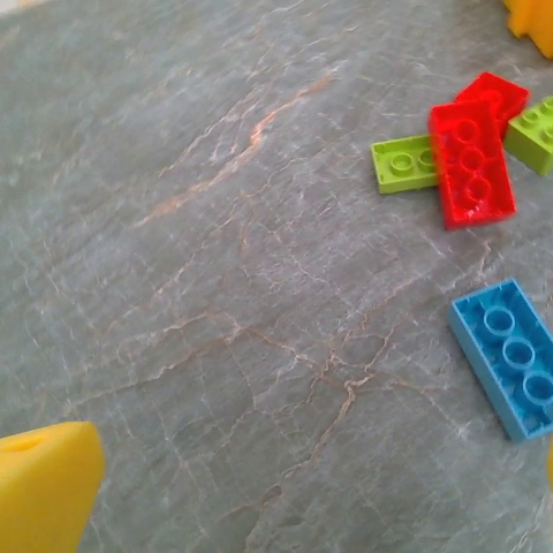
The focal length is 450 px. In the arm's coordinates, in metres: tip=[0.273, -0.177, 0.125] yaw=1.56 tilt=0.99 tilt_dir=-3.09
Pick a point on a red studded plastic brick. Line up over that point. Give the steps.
Red studded plastic brick: at (476, 192)
Where the gripper would land: (354, 496)
Offset right in the image ≈ 0.070 m
Offset up in the image ≈ 0.140 m
Image right, in the arm's axes = (cos(yaw), sin(yaw)) = (cos(1.56), sin(1.56)) = (0.011, 1.000)
Image up, in the arm's axes = (-sin(yaw), cos(yaw)) = (-1.000, 0.011)
Move = offset right × image right + offset up × image up = 0.070 × (0.011, 1.000) + 0.140 × (-1.000, 0.011) = (-0.139, 0.072) m
New position = tip + move = (0.273, -0.177) + (-0.139, 0.072) = (0.134, -0.105) m
Length of the move = √((-0.139)² + 0.072²) = 0.157 m
Already lined up (within 0.02 m)? 0.157 ≥ 0.02, so no
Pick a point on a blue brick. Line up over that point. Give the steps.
Blue brick: at (537, 394)
Where the gripper would land: (354, 496)
Offset right in the image ≈ 0.080 m
Offset up in the image ≈ 0.036 m
Image right, in the arm's axes = (cos(yaw), sin(yaw)) = (cos(1.56), sin(1.56)) = (0.011, 1.000)
Image up, in the arm's axes = (-sin(yaw), cos(yaw)) = (-1.000, 0.011)
Move = offset right × image right + offset up × image up = 0.080 × (0.011, 1.000) + 0.036 × (-1.000, 0.011) = (-0.035, 0.080) m
New position = tip + move = (0.273, -0.177) + (-0.035, 0.080) = (0.238, -0.097) m
Length of the move = √((-0.035)² + 0.080²) = 0.087 m
Already lined up (within 0.02 m)? 0.087 ≥ 0.02, so no
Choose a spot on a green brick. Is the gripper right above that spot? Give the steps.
Green brick: at (547, 133)
Where the gripper would land: (354, 496)
Offset right in the image ≈ 0.114 m
Offset up in the image ≈ 0.174 m
Image right, in the arm's axes = (cos(yaw), sin(yaw)) = (cos(1.56), sin(1.56)) = (0.011, 1.000)
Image up, in the arm's axes = (-sin(yaw), cos(yaw)) = (-1.000, 0.011)
Move = offset right × image right + offset up × image up = 0.114 × (0.011, 1.000) + 0.174 × (-1.000, 0.011) = (-0.173, 0.116) m
New position = tip + move = (0.273, -0.177) + (-0.173, 0.116) = (0.100, -0.061) m
Length of the move = √((-0.173)² + 0.116²) = 0.208 m
Lined up (within 0.02 m)? 0.208 ≥ 0.02, so no
